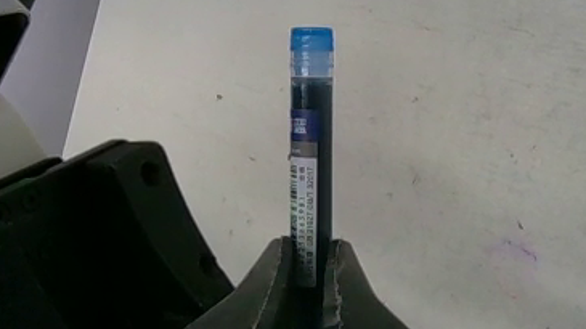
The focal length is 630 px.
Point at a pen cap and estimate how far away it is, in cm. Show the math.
Position in the image: (312, 45)
Endpoints: (312, 28), (312, 77)
Apparent size = 77 − 28 = 49 px
Real size ≈ 1.0 cm
Depth = focal length × real size / apparent size = 630 × 1.0 / 49 = 12.9 cm
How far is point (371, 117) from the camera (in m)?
0.371
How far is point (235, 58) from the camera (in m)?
0.472
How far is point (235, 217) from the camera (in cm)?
45.0
